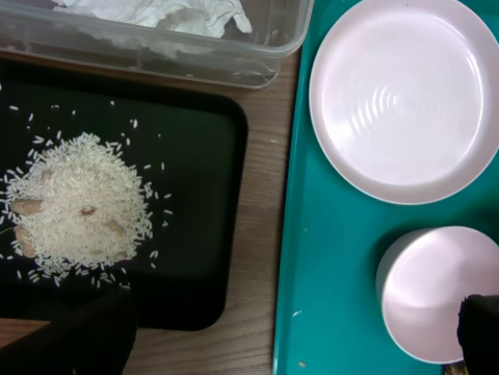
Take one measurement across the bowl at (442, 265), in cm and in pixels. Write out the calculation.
True span ≈ 12.6 cm
Opposite edges: (396, 344), (477, 231)
Span in the image = √((477 − 396)² + (344 − 231)²) = 139 px
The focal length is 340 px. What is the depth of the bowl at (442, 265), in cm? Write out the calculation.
Distance = focal length × true span ÷ span in the image = 340 × 12.6 ÷ 139 = 30.8 cm
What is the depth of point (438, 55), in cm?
30.8
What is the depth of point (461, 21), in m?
0.298
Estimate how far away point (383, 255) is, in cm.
32.2
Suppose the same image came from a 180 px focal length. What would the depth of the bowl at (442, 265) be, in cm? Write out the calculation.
Distance = focal length × true span ÷ span in the image = 180 × 12.6 ÷ 139 = 16.3 cm
